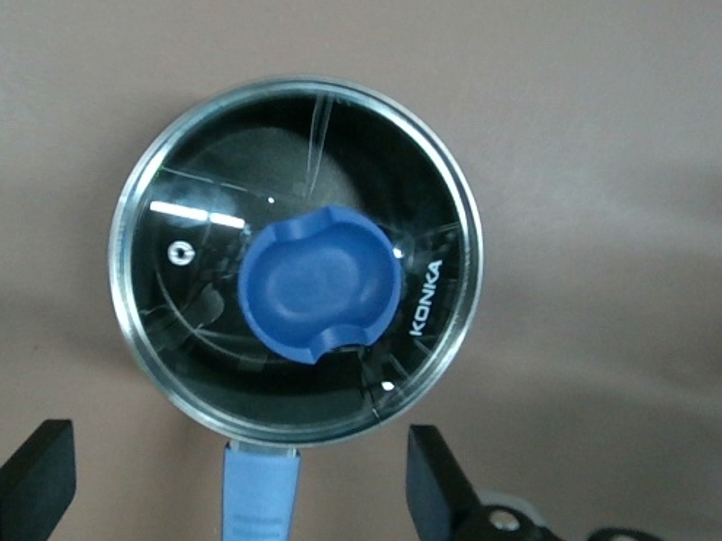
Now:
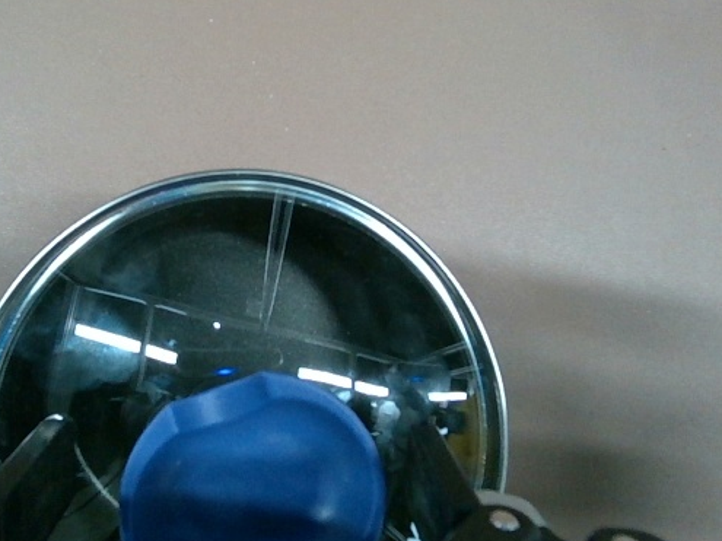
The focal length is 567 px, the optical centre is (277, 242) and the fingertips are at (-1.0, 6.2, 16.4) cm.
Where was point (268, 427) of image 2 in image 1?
[331, 239]
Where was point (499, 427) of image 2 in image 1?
[477, 273]
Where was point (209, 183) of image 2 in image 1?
[266, 87]
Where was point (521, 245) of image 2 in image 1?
[509, 145]
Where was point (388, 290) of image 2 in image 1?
[403, 173]
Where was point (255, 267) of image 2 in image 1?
[299, 155]
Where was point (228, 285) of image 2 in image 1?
[278, 169]
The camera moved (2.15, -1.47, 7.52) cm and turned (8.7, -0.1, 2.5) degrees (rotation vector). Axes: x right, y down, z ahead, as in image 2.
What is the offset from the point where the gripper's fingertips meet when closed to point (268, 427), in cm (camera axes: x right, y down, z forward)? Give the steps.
In image 1: (331, 239)
Lens distortion: small
Corrected for the turn = (331, 239) rotated by (-8.7, 0.1, -2.5) degrees = (334, 323)
Disparity in y = 323 - 427 = -104 px
Pixels from centre = 323 - 242 = 81 px
Depth = (focal length * move down - pixels from centre * move ahead) / disparity = (567 * (-1.47) - 81 * 7.52) / (-104) = (-833.49 - 609.12) / (-104) = -1442.61 / (-104) = 13.9 cm
Right of the camera = (x - centre x) * depth / focal length = (268 - 277) * 13.9 / 567 = -0.2 cm
Down from the camera = (y - centre y) * depth / focal length = (427 - 242) * 13.9 / 567 = 4.5 cm
From the fingertips = (right, down, depth) - fingertips = (-0.2, 4.5, 13.9) - (-1.0, 6.2, 16.4) = (0.8, -1.7, -2.5) cm
Between the fingers? no
